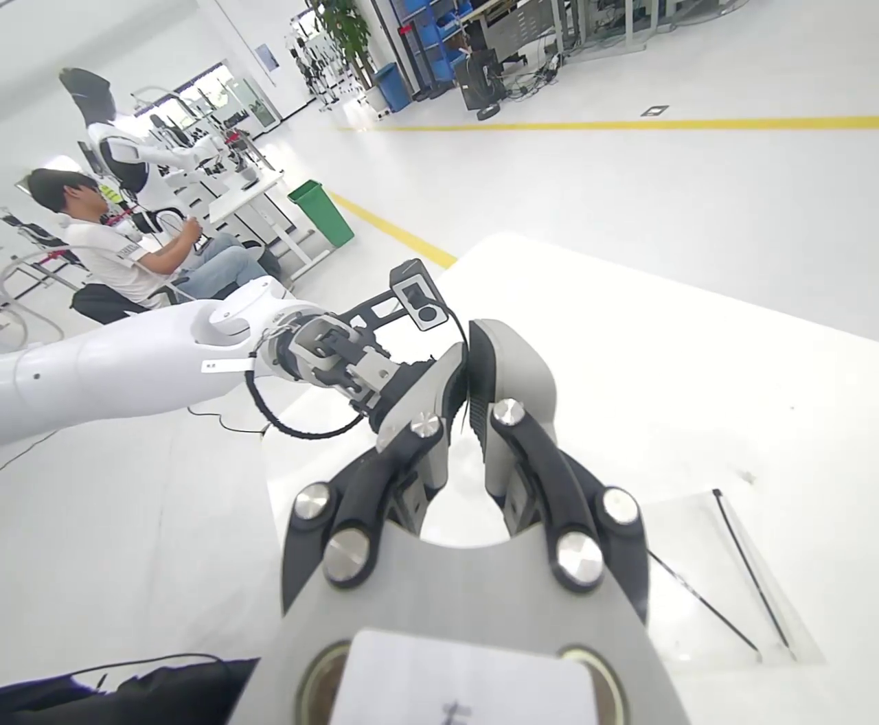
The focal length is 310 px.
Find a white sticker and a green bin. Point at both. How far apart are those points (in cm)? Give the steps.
White sticker: pixel (398, 678), depth ~ 4.4 cm
Green bin: pixel (310, 197), depth ~ 233.7 cm
Difference across the image ~ 164.3 cm
Depth difference = 233.7 - 4.4 = 229.3 cm
Distance = sqrt(difference across the image**2 + depth difference**2) = sqrt(164.3**2 + 229.3**2) = 282.1 cm
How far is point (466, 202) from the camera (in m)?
2.264
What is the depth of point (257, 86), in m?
4.977
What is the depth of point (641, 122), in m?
1.974
